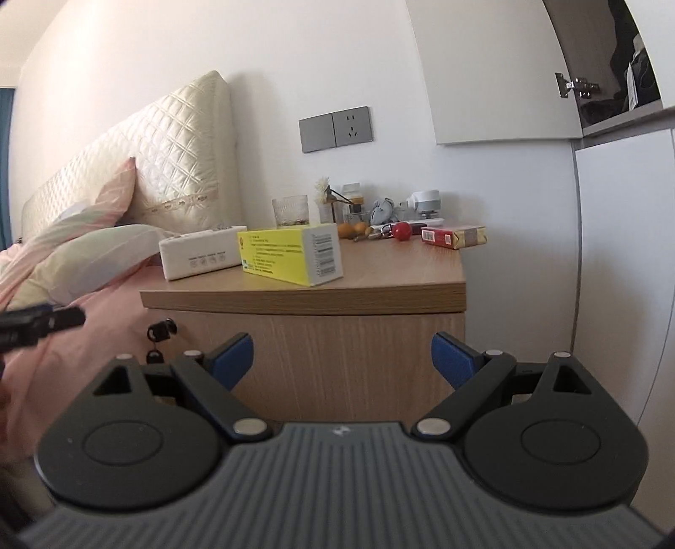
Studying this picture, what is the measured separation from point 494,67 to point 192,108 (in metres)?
0.713

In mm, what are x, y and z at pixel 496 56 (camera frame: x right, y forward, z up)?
(334, 513, 445)

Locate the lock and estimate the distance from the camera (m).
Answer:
[163,328], 0.342 m

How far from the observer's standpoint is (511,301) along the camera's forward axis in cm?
65.3

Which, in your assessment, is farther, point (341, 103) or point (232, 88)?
point (232, 88)

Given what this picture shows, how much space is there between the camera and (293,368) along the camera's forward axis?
0.996ft

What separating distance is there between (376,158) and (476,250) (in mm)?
302

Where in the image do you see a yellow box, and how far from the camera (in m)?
[291,256], 0.286 m

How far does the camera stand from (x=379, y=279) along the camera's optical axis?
0.271 meters

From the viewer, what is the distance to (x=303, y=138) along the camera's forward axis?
0.709 metres

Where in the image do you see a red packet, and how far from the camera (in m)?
(454,237), 0.348 m

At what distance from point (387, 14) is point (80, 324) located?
0.817 metres

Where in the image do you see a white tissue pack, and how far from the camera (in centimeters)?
(198, 256), 40.9 centimeters

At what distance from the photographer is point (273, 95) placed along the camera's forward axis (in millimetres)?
705

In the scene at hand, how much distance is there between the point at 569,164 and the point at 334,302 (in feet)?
2.074

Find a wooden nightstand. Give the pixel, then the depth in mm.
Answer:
(304, 292), 274 mm

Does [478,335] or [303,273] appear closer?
[303,273]

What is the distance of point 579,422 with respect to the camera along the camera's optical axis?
4.7 cm

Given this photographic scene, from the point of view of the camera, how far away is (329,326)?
0.912 feet

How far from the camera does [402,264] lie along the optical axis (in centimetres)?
31.5

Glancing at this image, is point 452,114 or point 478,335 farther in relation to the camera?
point 478,335

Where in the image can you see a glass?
(290, 211)

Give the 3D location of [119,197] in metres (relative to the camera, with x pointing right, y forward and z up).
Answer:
(-0.592, 0.665, 0.168)
